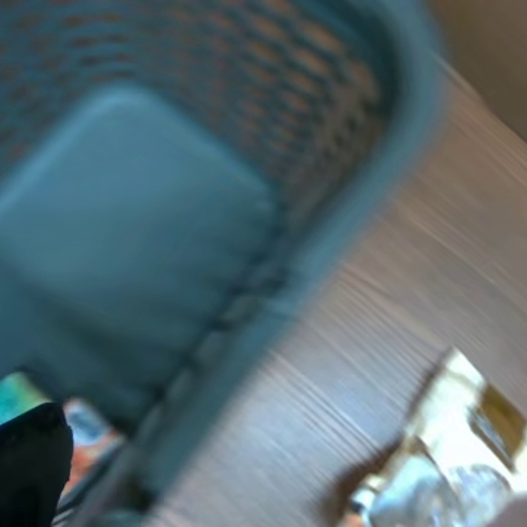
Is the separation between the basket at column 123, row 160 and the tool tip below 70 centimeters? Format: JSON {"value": true}
